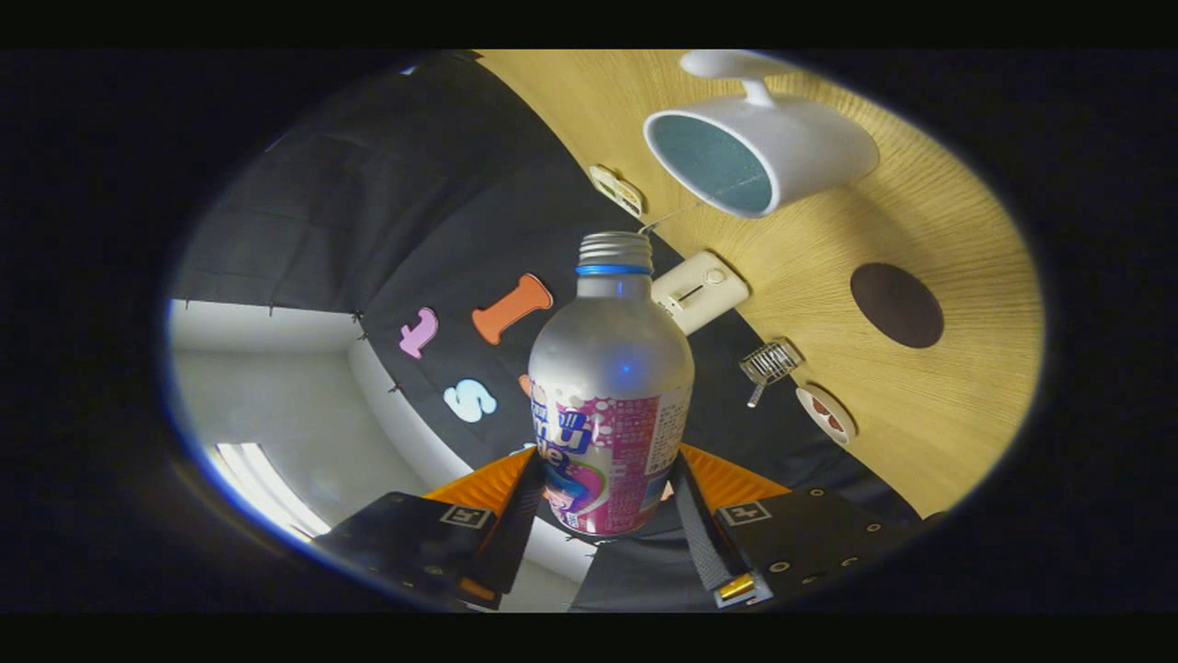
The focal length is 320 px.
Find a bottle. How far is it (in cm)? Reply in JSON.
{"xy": [611, 365], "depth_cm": 9.5}
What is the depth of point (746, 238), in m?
0.292
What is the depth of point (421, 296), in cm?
104.0
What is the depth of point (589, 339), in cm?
9.8
